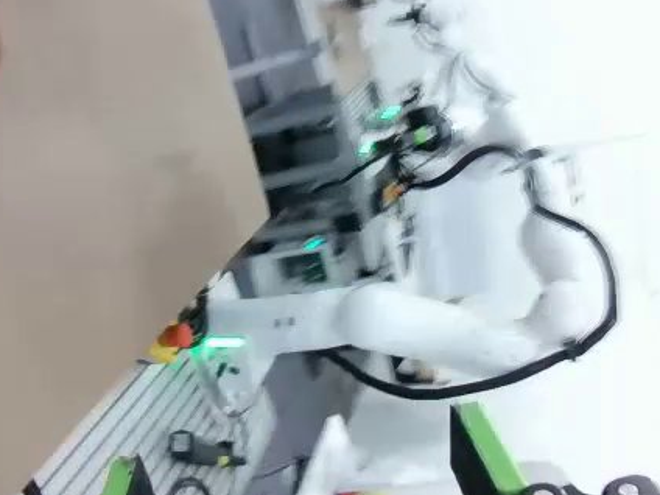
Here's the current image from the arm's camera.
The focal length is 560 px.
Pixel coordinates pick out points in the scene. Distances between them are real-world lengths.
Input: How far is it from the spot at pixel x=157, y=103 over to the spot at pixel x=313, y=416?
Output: Approx. 116.3 inches
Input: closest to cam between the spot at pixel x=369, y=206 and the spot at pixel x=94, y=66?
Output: The spot at pixel x=94, y=66
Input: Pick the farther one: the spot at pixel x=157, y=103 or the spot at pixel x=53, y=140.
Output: The spot at pixel x=157, y=103
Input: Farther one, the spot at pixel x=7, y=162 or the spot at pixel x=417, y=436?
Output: The spot at pixel x=417, y=436
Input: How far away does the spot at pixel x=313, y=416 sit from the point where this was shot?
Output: Approx. 137.3 inches
